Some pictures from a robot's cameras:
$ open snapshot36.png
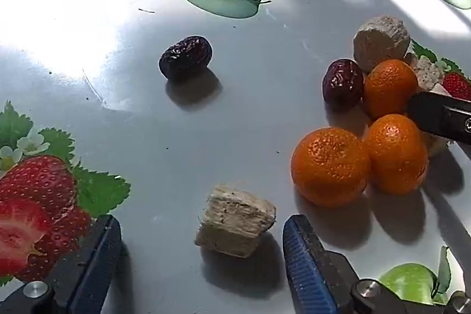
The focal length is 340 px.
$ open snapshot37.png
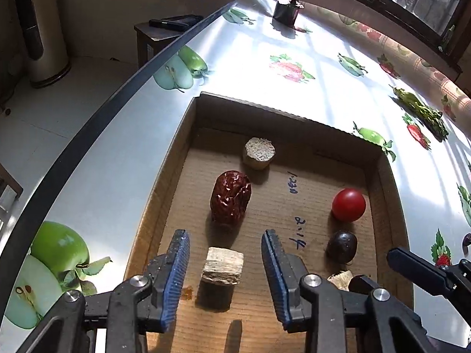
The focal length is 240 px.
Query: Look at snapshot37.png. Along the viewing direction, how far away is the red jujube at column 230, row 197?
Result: Approx. 15.9 cm.
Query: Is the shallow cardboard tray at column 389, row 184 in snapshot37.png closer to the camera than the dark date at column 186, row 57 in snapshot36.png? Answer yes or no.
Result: No.
